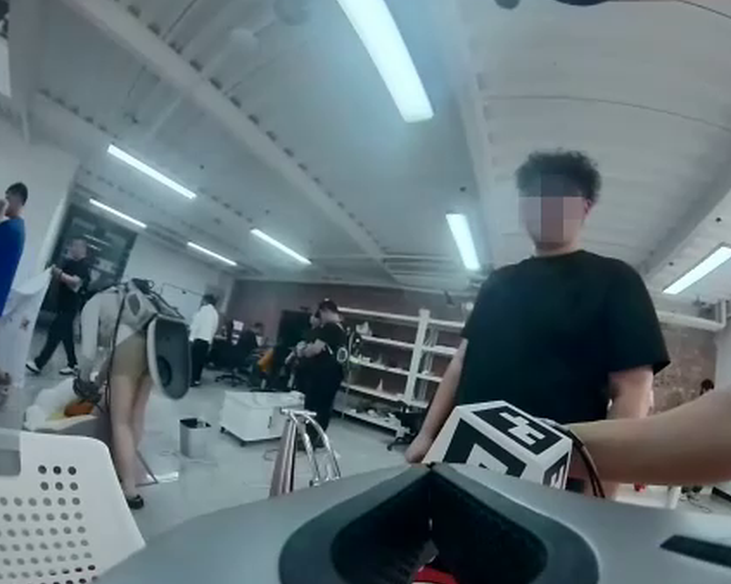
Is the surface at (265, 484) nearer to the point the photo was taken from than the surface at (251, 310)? Yes.
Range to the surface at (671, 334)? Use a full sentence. From where the picture was taken, the surface at (671, 334) is about 7.5 feet away.
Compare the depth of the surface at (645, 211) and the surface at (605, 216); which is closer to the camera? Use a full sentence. Of the surface at (645, 211) and the surface at (605, 216), nearest the camera position is the surface at (645, 211).
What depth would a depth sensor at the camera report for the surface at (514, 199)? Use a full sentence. The z-distance from the camera to the surface at (514, 199) is 7.7 feet.
